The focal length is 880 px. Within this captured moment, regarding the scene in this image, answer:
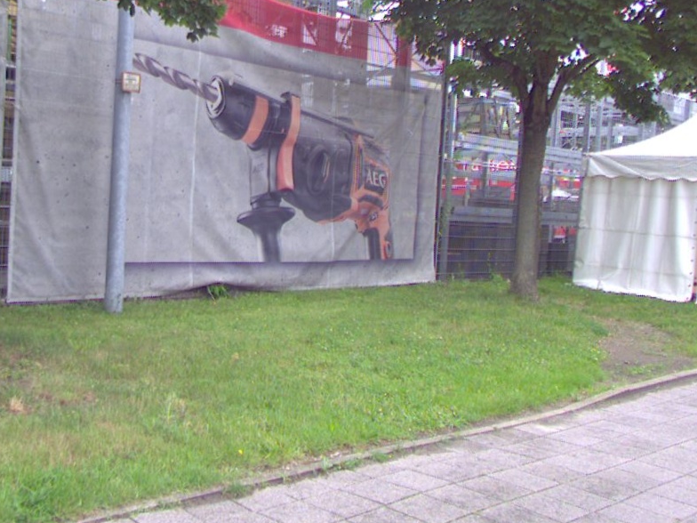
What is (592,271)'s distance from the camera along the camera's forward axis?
16.6 metres

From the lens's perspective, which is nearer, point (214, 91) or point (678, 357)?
point (678, 357)

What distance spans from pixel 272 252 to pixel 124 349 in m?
4.91

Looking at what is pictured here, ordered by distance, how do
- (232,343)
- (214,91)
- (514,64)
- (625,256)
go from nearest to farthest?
(232,343)
(214,91)
(514,64)
(625,256)

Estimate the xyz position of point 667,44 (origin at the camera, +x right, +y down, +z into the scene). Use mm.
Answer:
(3455, -2336, 10668)

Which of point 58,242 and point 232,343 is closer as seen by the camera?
point 232,343

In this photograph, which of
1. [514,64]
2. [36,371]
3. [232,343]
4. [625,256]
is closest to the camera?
[36,371]

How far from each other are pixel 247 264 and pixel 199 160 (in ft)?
4.98

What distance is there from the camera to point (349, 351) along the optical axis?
8.15 m

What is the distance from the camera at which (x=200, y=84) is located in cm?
1077

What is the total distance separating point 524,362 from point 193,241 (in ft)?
14.5

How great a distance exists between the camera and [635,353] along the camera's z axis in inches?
386

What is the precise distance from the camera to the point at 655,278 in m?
15.9

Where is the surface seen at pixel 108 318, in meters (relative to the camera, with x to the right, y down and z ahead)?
(-2.43, 0.57, 8.67)

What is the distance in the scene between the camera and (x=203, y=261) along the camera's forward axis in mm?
10985

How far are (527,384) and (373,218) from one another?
652cm

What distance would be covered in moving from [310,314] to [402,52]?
555 centimetres

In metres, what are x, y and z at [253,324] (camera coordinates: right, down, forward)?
(-0.95, 0.61, 8.85)

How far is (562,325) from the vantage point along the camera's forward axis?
1052 cm

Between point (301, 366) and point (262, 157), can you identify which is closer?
point (301, 366)

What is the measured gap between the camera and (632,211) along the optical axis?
52.9ft

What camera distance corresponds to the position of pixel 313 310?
10.2m

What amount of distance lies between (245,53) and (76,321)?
449 centimetres
